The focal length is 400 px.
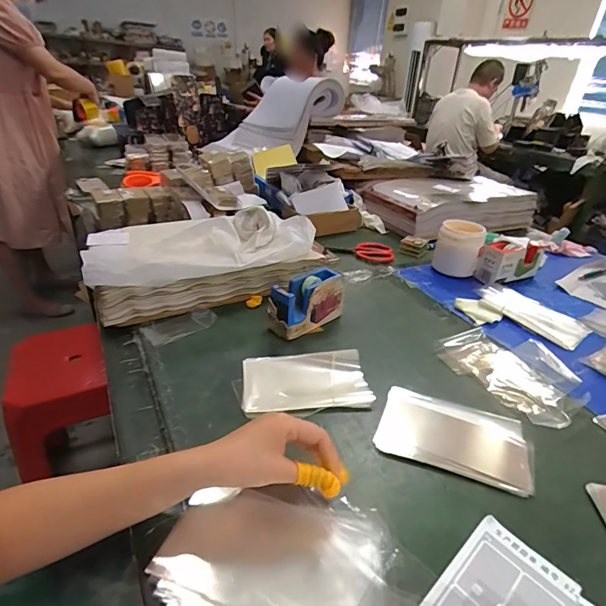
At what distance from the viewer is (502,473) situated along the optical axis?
44.9cm

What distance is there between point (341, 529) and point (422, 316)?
442mm

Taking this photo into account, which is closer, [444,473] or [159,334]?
[444,473]

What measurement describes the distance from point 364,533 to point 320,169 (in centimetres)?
93.7

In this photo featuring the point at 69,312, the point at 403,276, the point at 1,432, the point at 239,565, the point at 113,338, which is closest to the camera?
the point at 239,565

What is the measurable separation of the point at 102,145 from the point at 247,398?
5.451 ft

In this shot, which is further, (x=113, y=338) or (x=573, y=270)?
(x=573, y=270)

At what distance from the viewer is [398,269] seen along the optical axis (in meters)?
0.92

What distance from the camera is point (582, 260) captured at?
1009 millimetres

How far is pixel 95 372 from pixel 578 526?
97.7cm

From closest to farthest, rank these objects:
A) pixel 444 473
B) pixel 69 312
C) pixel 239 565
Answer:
pixel 239 565 < pixel 444 473 < pixel 69 312

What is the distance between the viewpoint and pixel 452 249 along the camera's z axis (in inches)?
33.87

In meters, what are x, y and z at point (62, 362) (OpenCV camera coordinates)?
(-0.602, 0.149, 1.023)

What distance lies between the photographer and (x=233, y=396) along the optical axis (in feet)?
1.75

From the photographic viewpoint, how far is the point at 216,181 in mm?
1096

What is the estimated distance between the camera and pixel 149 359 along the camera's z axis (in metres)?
0.60

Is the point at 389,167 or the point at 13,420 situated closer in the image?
the point at 13,420

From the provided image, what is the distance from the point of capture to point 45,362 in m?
1.02

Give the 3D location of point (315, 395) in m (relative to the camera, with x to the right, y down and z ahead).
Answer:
(0.017, 0.125, 0.545)

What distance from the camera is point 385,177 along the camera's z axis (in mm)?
1270

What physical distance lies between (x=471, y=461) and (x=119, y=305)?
1.821 feet

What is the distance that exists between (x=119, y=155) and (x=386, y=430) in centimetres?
161.2

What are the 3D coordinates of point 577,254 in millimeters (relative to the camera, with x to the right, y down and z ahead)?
(712, -127, 1042)
